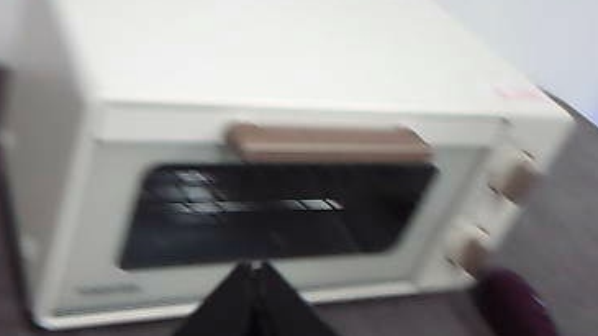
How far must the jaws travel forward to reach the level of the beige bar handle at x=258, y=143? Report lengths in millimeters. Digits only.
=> 277
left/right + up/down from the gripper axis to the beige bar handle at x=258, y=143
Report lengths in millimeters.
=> 2 right / 75 down
